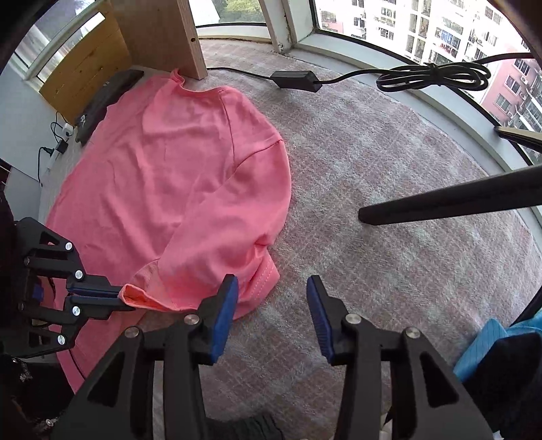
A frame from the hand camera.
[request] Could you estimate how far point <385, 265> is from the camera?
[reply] Roughly 0.130 m
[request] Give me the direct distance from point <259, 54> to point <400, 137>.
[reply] Roughly 0.241 m
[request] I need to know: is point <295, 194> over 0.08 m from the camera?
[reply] Yes
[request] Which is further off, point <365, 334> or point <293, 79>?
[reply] Point <293, 79>
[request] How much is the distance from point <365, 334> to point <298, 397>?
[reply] Roughly 0.100 m
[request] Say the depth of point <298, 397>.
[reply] Roughly 0.115 m
